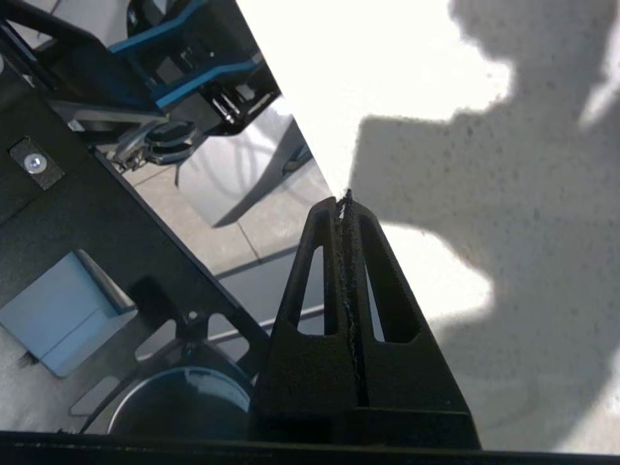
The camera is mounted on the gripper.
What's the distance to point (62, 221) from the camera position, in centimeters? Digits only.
23.7
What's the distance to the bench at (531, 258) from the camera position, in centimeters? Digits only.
22.4
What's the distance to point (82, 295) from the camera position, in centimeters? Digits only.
24.2
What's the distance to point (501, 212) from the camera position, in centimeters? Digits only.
21.7
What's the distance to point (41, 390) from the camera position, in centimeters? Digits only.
23.5
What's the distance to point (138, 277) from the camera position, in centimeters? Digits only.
25.2
